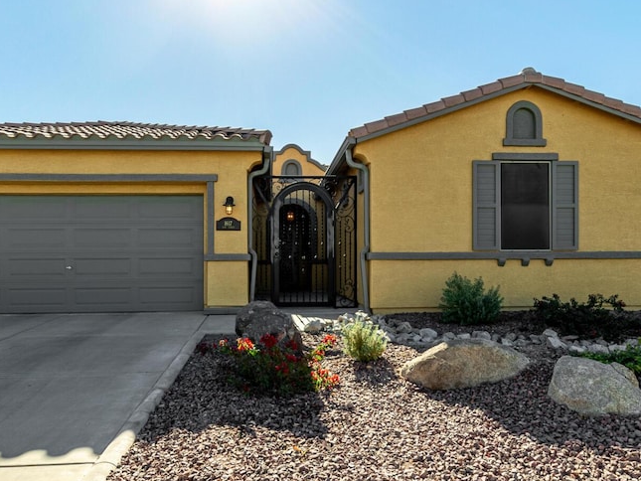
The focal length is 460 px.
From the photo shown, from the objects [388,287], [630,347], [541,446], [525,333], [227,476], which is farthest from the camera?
[388,287]

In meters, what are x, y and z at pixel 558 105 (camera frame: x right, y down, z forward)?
(4.36, -2.49, 8.78)

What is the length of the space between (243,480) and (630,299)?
29.0ft

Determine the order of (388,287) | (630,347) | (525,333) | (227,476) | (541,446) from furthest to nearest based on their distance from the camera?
(388,287) > (525,333) > (630,347) > (541,446) > (227,476)

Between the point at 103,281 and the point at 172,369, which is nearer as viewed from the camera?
the point at 172,369

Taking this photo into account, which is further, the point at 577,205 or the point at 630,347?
the point at 577,205

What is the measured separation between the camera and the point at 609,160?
8.96m

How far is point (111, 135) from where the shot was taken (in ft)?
27.3

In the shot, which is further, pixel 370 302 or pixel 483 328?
pixel 370 302

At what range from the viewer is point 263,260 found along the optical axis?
11.4 m

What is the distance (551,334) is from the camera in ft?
21.8

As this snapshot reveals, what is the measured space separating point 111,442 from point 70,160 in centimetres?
673

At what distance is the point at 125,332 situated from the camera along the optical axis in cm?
694

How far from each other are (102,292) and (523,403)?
761cm

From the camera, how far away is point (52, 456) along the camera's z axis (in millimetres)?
3086

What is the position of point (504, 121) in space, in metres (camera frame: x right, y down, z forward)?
(3.36, -2.19, 8.68)

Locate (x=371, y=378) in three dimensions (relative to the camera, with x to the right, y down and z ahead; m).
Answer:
(0.51, 1.41, 4.79)

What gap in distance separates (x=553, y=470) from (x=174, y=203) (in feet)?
25.0

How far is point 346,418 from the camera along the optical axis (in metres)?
3.81

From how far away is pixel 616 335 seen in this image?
670 centimetres

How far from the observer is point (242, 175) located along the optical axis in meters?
8.72

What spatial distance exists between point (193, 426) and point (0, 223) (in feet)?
24.4

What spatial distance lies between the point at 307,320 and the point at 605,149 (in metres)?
6.42
